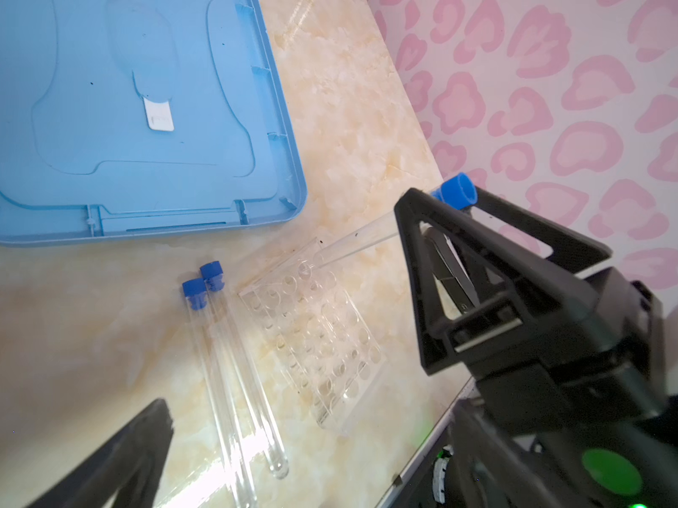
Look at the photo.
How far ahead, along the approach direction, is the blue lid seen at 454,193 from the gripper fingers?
Still 81 millimeters.

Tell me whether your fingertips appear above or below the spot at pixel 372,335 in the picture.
In the picture, the fingertips are below the spot at pixel 372,335.

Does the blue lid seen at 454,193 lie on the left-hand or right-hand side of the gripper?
Should be right.

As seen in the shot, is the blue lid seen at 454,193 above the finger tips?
Yes.

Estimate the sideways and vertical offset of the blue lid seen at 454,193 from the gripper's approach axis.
It's 77 millimeters right and 48 millimeters up in the gripper's frame.

